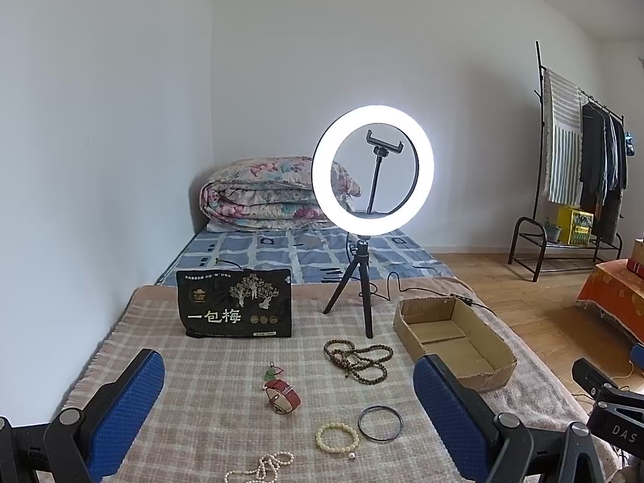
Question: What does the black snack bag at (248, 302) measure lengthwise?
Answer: about 236 mm

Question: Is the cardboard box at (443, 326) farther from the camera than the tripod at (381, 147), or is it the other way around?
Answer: the cardboard box

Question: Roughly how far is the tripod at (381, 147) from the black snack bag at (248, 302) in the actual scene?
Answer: about 400 mm

